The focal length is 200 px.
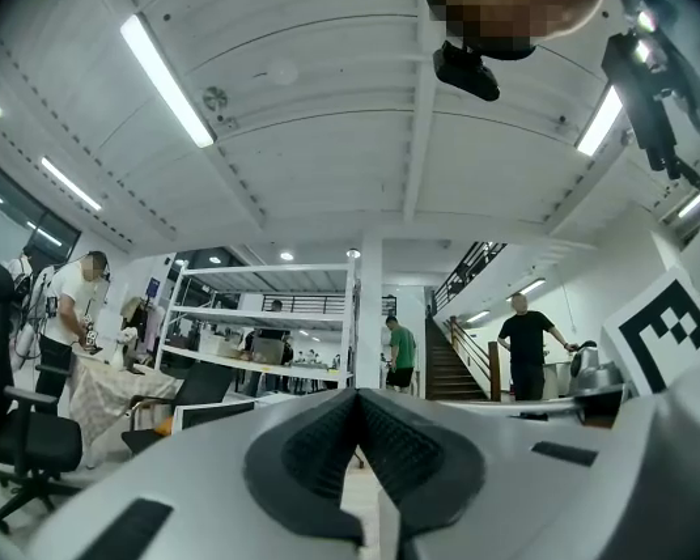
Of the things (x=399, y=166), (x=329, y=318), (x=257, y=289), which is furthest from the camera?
(x=257, y=289)

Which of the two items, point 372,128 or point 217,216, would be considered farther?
point 217,216

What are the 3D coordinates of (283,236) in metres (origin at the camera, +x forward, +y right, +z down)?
(2.532, -0.880, -0.587)

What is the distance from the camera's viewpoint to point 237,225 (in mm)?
2663

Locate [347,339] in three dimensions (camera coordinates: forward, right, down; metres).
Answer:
(1.322, -0.019, 0.412)

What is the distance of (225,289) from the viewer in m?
2.299

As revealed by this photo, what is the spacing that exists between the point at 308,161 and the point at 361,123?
0.644m

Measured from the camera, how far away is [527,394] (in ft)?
4.516

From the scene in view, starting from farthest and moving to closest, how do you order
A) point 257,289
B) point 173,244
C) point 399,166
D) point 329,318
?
point 173,244 → point 257,289 → point 399,166 → point 329,318

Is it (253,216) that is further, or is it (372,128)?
(253,216)

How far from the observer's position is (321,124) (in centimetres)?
144.9

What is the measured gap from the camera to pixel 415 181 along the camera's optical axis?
1716 millimetres

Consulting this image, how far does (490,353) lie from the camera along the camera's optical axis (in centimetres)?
317.8

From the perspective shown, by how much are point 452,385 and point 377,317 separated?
9.445 ft

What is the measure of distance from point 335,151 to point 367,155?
29.3 cm

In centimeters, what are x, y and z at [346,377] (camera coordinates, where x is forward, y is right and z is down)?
(121.4, -2.8, 64.5)

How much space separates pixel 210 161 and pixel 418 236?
233.7cm

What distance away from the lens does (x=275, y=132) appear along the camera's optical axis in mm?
1504

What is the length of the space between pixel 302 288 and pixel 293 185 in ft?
3.812

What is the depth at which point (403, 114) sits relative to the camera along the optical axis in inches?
51.56

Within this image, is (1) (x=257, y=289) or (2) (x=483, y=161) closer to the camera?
(2) (x=483, y=161)

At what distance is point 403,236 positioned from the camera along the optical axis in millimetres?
2286

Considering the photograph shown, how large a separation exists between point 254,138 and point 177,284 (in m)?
1.703
